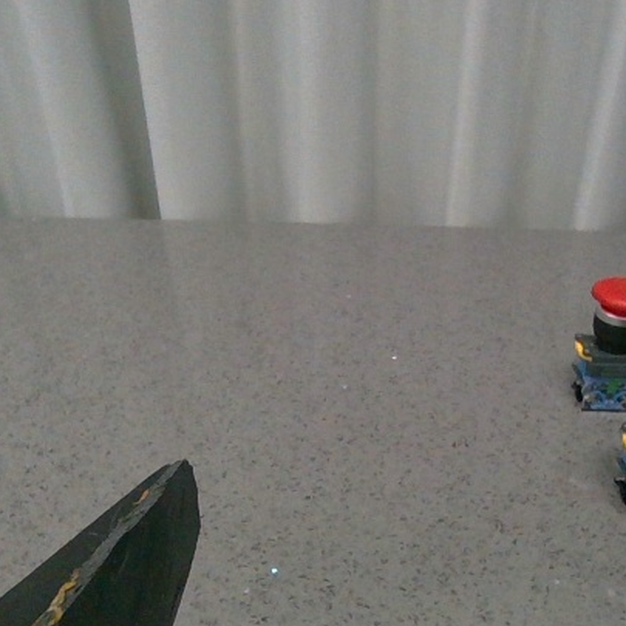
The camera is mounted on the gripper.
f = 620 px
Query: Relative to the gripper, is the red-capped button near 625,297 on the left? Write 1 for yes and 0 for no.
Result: 0
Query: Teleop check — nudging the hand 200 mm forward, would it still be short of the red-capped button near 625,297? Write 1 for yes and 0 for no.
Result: 1
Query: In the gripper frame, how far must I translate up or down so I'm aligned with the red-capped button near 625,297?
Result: 84 mm down
